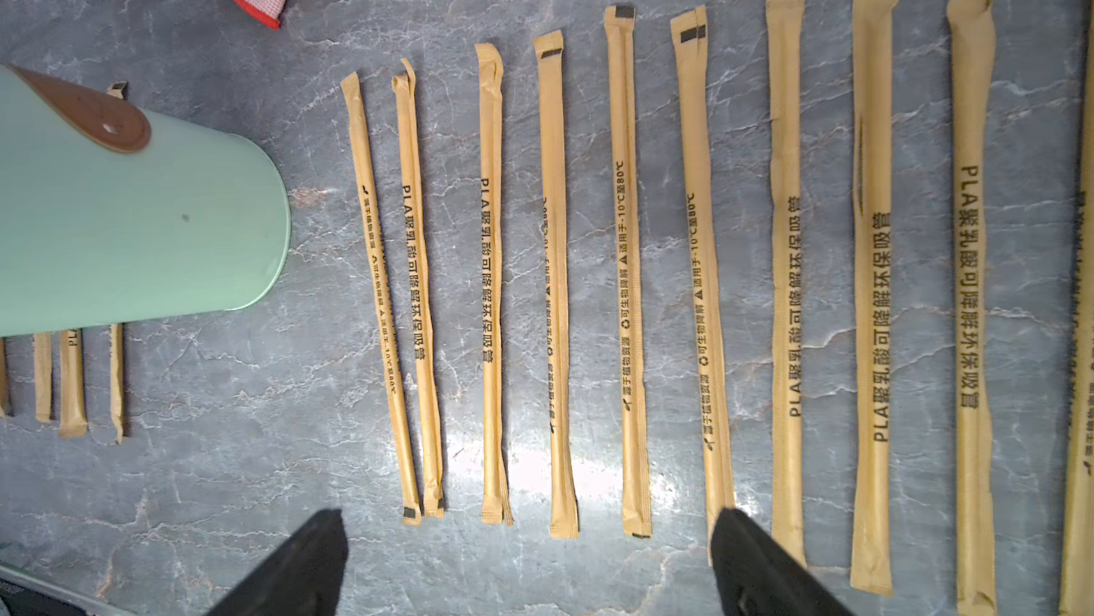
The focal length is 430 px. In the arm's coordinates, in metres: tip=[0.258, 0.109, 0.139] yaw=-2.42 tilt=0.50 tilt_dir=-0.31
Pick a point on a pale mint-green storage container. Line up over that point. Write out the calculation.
Pale mint-green storage container: pixel (63, 233)
Going straight down, the gripper lands at: (593, 393)
Offset right in the picture ≈ -0.190 m
Offset up in the picture ≈ 0.067 m
Picture right, in the arm's axes = (cos(yaw), sin(yaw)) = (cos(-2.42), sin(-2.42)) = (-0.751, -0.661)
Picture up, in the arm's axes = (-sin(yaw), cos(yaw)) = (0.661, -0.751)
Move = offset right × picture right + offset up × picture up = -0.190 × (-0.751, -0.661) + 0.067 × (0.661, -0.751) = (0.187, 0.075) m
Goal = tip + move = (0.258, 0.109) + (0.187, 0.075) = (0.445, 0.184) m
Length of the move = √(0.187² + 0.075²) = 0.201 m
Lined up already (within 0.02 m)? 0.201 ≥ 0.02, so no
